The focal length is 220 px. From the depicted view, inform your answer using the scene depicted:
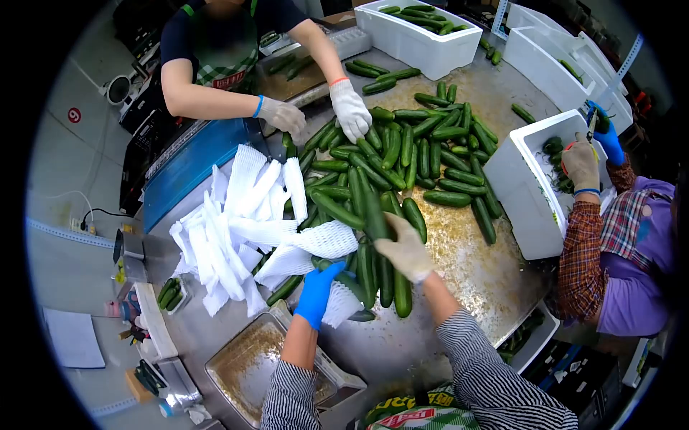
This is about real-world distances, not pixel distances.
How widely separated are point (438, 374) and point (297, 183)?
24.29 inches

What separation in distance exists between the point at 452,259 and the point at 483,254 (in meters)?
0.090

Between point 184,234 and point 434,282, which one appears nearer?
point 434,282

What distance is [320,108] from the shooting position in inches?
26.26

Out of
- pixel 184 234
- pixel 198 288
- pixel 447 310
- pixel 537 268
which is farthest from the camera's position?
pixel 198 288

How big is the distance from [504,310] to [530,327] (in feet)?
1.413

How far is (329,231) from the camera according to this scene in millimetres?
496

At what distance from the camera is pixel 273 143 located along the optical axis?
0.684m

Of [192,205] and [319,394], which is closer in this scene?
[319,394]

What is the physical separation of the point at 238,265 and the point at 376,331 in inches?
13.96

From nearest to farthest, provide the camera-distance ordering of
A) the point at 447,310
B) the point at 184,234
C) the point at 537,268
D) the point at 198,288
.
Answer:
the point at 447,310 → the point at 537,268 → the point at 184,234 → the point at 198,288

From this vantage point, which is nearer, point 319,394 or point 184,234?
point 319,394

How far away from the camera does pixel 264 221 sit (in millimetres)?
487

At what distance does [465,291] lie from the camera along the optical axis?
482 millimetres

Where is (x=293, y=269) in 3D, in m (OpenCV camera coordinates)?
(-0.160, 0.126, 0.506)

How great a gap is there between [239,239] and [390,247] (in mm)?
362

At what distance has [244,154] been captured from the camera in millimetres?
460

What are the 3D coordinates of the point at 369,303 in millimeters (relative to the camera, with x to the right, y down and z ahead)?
(21, 186, 455)

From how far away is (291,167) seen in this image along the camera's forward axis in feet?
1.727

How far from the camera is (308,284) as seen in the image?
1.239ft

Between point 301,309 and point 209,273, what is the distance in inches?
12.70

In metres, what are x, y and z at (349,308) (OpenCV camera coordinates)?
(-0.017, 0.151, 0.340)

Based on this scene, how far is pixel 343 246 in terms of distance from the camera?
496 millimetres
